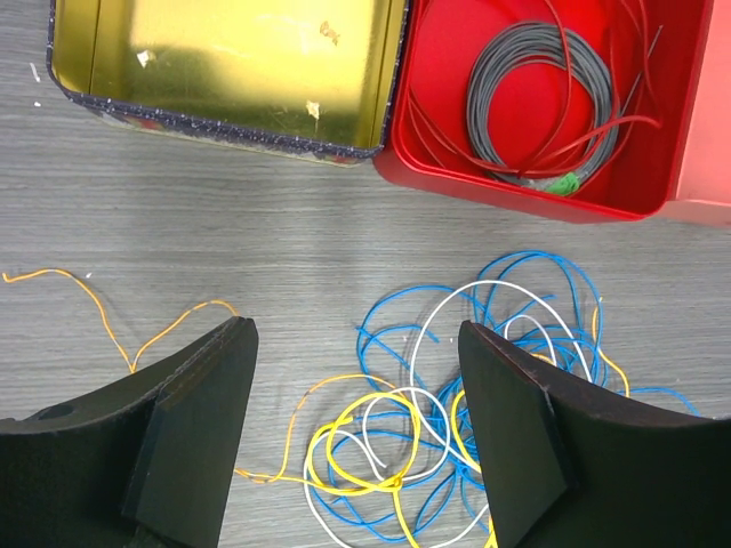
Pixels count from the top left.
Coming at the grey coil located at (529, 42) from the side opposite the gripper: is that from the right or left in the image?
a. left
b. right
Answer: b. right
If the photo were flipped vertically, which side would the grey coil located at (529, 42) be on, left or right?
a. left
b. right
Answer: b. right
